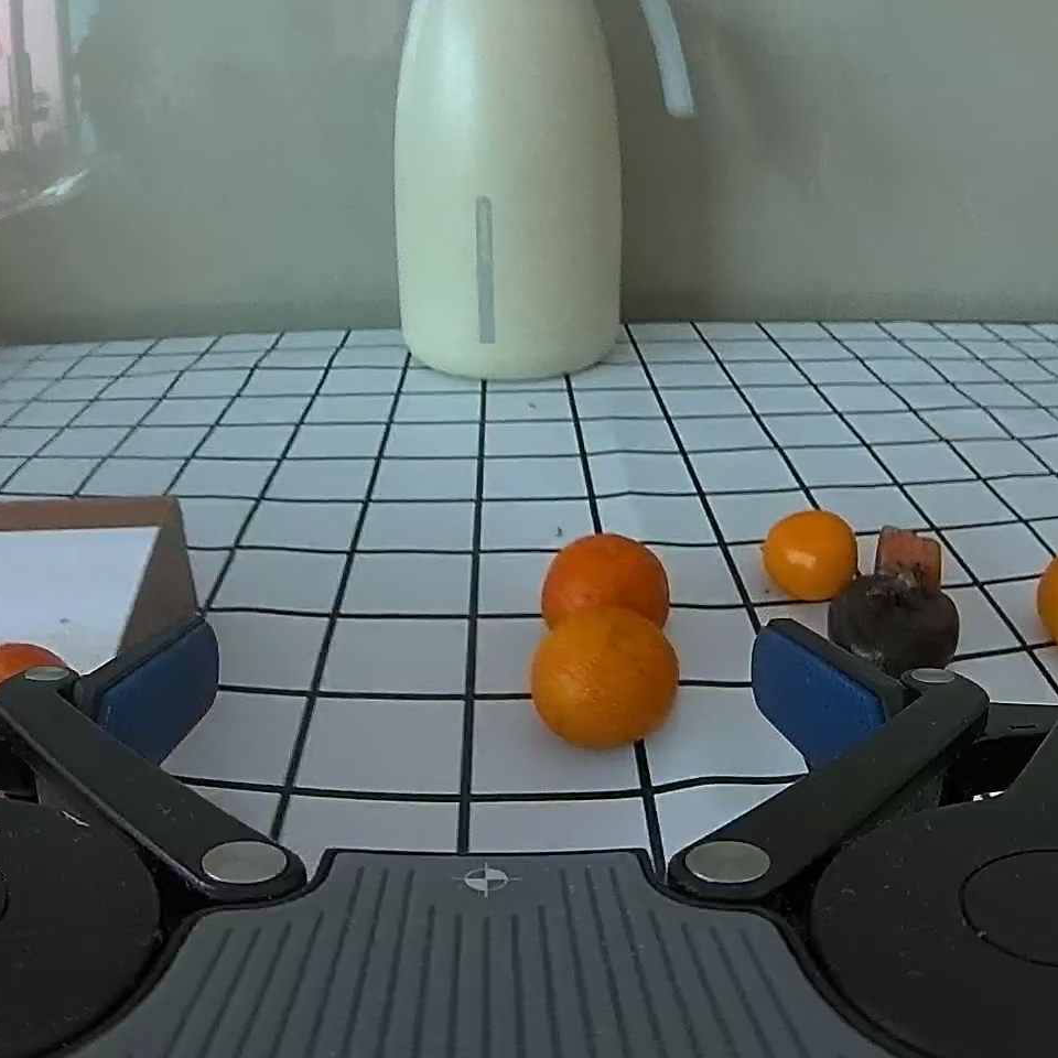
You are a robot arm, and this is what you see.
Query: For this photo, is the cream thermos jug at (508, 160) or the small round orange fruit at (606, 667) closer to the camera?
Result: The small round orange fruit
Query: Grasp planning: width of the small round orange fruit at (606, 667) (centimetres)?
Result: 3.9 centimetres
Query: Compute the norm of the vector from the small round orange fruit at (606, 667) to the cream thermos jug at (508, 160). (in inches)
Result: 11.5 inches
